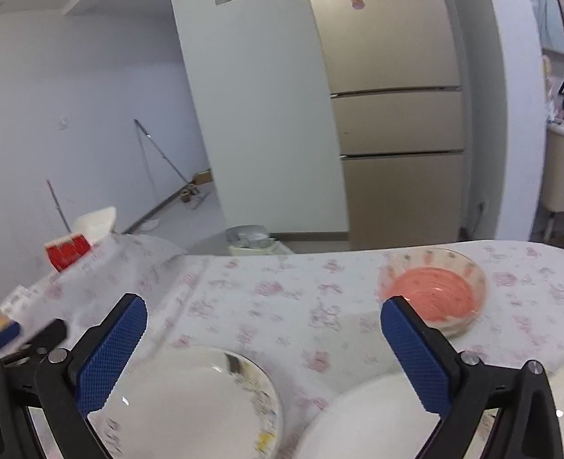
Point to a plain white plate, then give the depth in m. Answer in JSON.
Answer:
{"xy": [358, 435], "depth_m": 0.198}

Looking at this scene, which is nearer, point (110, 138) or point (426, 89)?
point (426, 89)

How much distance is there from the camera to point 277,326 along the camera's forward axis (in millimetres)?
365

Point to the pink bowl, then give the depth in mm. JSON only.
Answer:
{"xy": [433, 290], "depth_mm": 301}

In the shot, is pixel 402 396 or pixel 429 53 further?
pixel 429 53

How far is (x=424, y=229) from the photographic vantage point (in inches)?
43.63

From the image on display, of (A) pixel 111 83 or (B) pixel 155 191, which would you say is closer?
(A) pixel 111 83

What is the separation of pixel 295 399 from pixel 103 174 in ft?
8.687

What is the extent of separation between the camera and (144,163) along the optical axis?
8.833 ft

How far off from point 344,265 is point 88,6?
3.075m

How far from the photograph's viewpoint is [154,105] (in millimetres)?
2747

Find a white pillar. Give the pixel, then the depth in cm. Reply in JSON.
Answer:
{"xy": [254, 103], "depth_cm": 153.6}

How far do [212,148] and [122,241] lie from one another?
146.3cm

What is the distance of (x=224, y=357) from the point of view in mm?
303

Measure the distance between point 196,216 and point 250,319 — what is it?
2360 mm

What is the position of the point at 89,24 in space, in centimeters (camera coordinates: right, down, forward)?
(-187.2, -202.1, 169.3)

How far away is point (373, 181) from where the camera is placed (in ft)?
3.516

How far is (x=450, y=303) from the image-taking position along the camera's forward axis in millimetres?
280

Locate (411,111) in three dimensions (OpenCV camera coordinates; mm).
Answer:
(487, -428, 891)

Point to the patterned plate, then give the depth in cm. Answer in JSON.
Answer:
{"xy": [195, 417], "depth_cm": 25.0}

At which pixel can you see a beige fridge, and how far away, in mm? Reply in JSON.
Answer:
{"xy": [390, 85], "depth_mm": 866}

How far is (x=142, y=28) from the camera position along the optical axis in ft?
7.685
